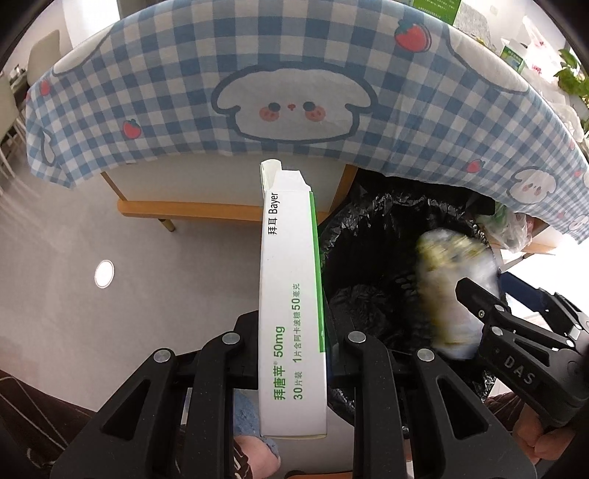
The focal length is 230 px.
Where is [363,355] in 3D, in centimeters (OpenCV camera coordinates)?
(2.4, 3.7, 6.6)

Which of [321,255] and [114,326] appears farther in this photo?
[114,326]

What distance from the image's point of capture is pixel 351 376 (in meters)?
0.063

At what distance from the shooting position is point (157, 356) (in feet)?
0.202

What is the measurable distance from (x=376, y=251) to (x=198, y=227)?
0.399 metres

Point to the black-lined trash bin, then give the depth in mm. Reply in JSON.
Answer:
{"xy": [372, 258], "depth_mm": 345}

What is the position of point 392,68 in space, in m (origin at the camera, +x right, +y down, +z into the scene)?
(0.070, -0.121, 0.111)

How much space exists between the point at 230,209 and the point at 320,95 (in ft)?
0.791

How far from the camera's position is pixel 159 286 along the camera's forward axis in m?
0.448

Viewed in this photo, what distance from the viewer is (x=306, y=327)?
65mm

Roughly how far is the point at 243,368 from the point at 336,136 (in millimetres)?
183

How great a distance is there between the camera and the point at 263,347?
62mm

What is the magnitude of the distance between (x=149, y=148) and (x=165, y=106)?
0.060 m

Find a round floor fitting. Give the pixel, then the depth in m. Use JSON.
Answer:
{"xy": [103, 272], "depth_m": 0.441}

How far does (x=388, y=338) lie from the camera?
0.385 m

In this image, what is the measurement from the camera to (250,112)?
0.160 m

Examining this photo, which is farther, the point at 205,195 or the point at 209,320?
the point at 209,320

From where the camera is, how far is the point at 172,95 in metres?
0.137

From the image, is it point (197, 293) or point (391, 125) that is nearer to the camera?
point (391, 125)

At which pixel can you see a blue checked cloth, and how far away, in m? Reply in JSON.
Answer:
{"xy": [294, 92], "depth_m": 0.142}
